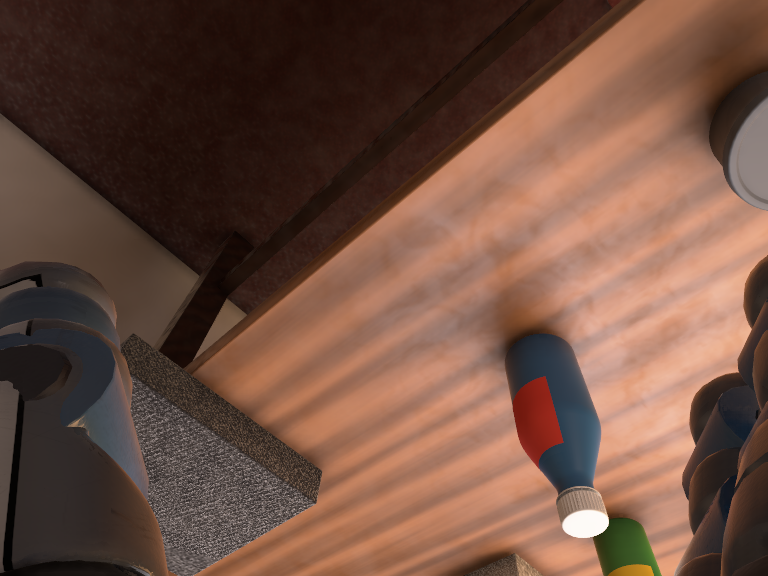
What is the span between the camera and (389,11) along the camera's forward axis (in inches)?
41.88

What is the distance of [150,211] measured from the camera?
131.9 cm

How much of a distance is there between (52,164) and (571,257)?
3.962ft

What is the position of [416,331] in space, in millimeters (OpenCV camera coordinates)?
(31, 41, 527)

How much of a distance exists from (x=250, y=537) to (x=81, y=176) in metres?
1.00

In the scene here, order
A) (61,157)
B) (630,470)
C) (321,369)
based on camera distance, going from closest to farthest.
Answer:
(321,369) < (630,470) < (61,157)

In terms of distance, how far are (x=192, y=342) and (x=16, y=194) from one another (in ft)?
1.63

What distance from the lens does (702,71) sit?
1.289 feet

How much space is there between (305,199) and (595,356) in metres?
0.88

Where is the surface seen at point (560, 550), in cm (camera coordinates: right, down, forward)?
(22.0, 32.8, 69.4)

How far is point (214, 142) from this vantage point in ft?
4.00

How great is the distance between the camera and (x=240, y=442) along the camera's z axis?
1.868ft

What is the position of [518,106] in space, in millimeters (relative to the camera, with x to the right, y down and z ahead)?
(100, -135, 413)

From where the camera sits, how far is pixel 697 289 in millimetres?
486

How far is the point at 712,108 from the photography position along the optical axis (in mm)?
406

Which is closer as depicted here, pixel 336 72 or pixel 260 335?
pixel 260 335

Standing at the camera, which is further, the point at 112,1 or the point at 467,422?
the point at 112,1

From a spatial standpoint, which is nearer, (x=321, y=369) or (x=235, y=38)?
(x=321, y=369)

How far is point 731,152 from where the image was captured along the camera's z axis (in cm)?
36.7

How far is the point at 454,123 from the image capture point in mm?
1169

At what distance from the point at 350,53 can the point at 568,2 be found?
422mm

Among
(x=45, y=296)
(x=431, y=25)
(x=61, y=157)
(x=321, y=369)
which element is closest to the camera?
(x=45, y=296)

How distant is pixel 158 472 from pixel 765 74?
0.64 meters
